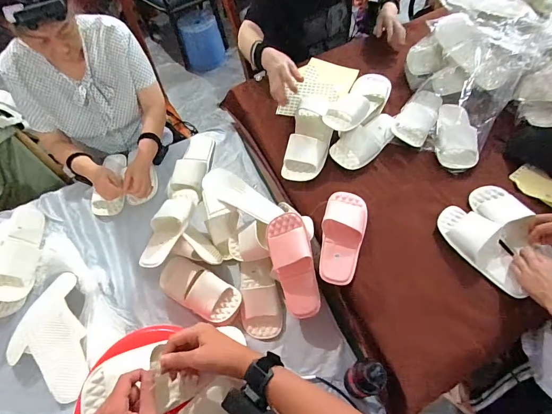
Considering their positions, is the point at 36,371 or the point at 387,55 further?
the point at 387,55

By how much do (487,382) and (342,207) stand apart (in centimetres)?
81.9

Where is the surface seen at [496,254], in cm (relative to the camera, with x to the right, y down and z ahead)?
(48.7, 10.5, 76.1)

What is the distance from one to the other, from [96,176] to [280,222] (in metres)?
0.581

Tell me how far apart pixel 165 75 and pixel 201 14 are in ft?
1.542

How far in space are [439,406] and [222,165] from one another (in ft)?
3.920

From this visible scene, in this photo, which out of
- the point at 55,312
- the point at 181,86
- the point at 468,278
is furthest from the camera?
the point at 181,86

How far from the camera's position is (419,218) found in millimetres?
837

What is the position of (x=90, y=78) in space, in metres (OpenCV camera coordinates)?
(-0.553, -0.383, 1.024)

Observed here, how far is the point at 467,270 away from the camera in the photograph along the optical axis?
0.753 metres

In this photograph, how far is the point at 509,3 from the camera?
0.938 meters

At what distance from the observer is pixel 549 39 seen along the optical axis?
0.941m

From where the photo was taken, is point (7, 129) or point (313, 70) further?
point (7, 129)

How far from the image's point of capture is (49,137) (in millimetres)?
1127

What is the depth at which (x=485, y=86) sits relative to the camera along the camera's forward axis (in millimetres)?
891

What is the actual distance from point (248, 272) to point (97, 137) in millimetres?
680

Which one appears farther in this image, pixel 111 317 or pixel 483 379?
pixel 483 379

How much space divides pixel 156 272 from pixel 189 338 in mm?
431

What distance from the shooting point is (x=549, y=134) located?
35.86 inches

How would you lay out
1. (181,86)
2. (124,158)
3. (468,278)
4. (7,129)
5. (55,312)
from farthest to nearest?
(181,86)
(7,129)
(124,158)
(55,312)
(468,278)

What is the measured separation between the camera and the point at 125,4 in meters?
1.394

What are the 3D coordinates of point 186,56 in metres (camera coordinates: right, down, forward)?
(-0.595, -0.995, 2.272)

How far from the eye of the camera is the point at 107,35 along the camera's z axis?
1015mm
